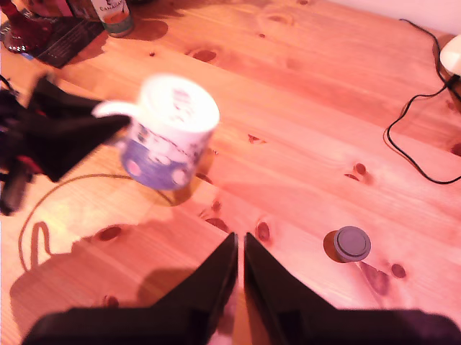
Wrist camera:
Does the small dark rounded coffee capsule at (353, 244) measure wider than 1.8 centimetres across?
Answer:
yes
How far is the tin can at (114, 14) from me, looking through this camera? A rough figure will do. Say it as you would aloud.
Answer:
fifty-six centimetres
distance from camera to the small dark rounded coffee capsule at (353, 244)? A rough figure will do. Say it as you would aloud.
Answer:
thirty-four centimetres
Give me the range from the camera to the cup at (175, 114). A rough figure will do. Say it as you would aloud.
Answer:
twenty-eight centimetres
